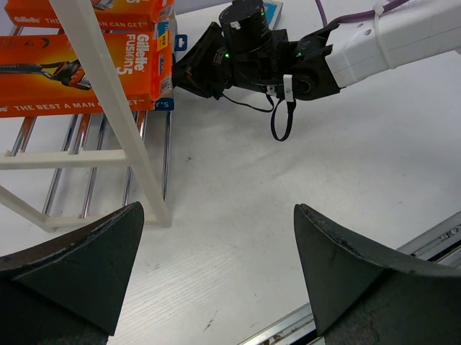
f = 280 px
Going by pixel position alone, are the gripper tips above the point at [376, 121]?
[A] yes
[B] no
B

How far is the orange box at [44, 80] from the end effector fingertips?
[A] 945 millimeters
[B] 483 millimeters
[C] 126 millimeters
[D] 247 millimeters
D

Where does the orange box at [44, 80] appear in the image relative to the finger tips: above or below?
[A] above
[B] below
A

